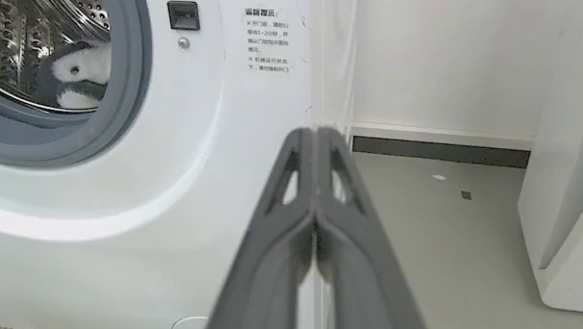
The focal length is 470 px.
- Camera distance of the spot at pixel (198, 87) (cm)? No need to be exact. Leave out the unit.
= 38
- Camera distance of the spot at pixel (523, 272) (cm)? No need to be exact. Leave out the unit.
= 73
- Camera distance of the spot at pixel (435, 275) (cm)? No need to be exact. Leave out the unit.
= 74
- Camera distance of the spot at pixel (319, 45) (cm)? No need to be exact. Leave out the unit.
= 35
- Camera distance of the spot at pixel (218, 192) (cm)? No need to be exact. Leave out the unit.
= 42
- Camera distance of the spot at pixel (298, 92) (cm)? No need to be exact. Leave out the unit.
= 34
